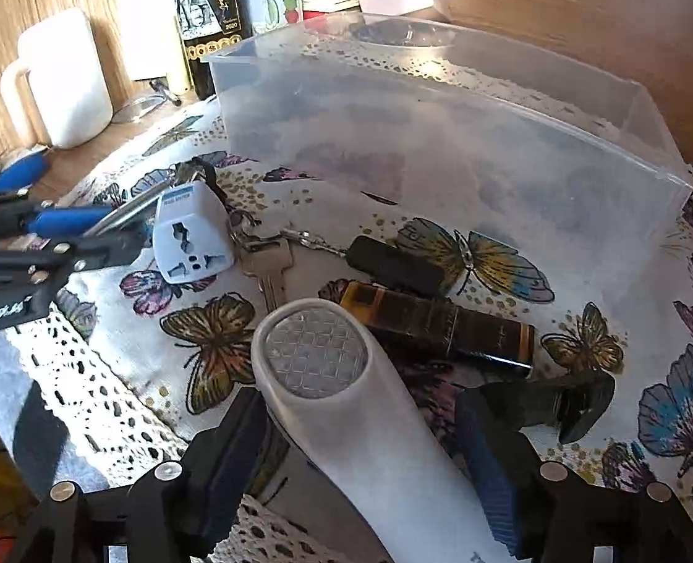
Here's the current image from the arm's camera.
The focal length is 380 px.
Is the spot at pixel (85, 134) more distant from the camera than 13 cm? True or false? True.
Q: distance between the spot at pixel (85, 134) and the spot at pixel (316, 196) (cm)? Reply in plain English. Straight-line distance, the spot at pixel (85, 134) to the spot at pixel (316, 196): 30.8 cm.
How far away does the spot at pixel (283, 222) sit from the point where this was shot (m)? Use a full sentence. The distance from the camera to the spot at pixel (283, 222) is 0.196 m.
